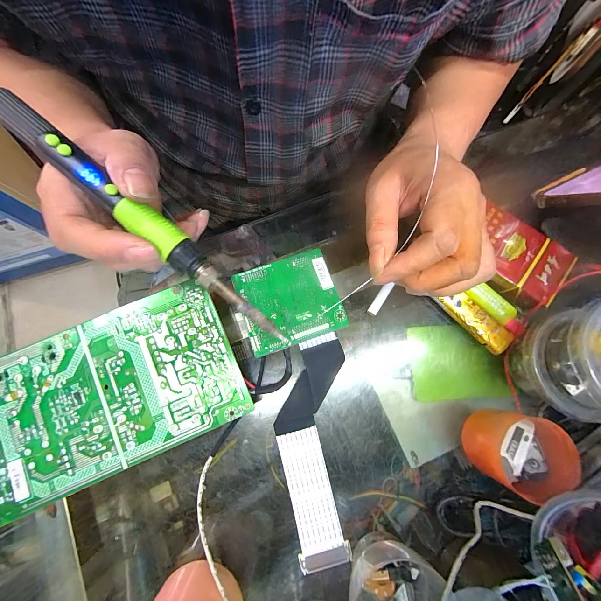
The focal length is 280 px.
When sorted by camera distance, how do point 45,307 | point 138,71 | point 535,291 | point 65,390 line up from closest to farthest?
point 65,390
point 535,291
point 138,71
point 45,307

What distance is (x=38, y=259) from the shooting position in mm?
991

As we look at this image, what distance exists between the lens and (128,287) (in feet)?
1.56

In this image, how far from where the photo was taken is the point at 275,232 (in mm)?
396

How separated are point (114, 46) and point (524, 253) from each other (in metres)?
0.39

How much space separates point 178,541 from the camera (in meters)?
0.27

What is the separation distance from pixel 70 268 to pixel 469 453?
139.1 centimetres

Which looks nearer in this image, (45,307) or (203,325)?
(203,325)

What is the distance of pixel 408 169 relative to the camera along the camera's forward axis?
0.19 meters

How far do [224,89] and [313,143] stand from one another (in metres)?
0.09

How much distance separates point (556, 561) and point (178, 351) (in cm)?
25.2

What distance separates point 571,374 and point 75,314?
133.9 centimetres

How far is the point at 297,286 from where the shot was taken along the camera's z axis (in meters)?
0.23

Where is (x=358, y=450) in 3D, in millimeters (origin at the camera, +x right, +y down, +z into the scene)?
(47, 121, 223)

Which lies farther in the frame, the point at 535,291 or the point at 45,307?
the point at 45,307

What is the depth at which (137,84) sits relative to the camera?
0.26 m

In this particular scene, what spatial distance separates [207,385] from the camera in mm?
207

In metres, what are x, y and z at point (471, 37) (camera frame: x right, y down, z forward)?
(0.152, -0.235, 0.246)

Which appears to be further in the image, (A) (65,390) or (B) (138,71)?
(B) (138,71)

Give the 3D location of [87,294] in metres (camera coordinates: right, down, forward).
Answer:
(-0.809, -0.024, 1.047)

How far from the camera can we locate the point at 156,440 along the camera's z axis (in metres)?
0.20

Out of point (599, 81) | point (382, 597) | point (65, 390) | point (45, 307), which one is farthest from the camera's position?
point (45, 307)

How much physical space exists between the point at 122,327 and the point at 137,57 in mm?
234
